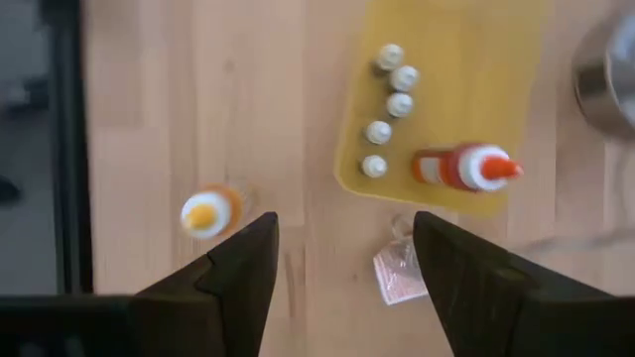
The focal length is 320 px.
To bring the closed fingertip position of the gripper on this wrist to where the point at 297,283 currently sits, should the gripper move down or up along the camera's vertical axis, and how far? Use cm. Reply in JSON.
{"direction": "down", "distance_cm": 7.4}

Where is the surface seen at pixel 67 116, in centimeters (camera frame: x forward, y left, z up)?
(26.4, 20.9, 5.2)

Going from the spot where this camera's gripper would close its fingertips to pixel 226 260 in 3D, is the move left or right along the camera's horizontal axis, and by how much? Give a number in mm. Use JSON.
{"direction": "left", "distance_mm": 30}

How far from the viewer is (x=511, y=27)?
0.942 ft

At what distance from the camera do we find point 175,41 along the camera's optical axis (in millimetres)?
270

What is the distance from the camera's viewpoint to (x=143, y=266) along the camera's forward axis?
276 mm

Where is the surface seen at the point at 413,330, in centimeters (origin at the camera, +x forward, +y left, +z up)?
(29.4, -8.8, -14.0)

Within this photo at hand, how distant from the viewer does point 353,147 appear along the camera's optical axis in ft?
0.93

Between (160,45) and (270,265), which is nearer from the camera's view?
(270,265)

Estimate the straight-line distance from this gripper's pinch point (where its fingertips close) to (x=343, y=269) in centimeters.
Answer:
19.0

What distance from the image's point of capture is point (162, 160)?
0.27 metres

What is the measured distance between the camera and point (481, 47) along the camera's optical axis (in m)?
0.29

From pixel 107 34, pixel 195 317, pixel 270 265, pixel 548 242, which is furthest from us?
pixel 548 242

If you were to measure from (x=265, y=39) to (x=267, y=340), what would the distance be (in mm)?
266

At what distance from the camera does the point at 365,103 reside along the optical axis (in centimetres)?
28.2

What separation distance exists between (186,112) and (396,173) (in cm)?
19.1

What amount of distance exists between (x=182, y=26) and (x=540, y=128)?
332 mm

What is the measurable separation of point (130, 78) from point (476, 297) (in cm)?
29.9

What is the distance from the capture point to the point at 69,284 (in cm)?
26.9

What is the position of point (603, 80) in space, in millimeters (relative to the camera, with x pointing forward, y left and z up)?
(268, -242, 83)

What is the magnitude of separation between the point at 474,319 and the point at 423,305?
0.809 feet

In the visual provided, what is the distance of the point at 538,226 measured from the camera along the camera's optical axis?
297mm

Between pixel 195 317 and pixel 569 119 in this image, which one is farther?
pixel 569 119

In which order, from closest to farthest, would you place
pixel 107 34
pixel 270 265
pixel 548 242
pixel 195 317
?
1. pixel 195 317
2. pixel 270 265
3. pixel 107 34
4. pixel 548 242

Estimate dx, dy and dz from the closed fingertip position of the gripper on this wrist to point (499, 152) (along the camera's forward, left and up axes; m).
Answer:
(0.084, -0.100, 0.035)

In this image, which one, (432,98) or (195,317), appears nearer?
(195,317)

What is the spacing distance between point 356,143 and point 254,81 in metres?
0.10
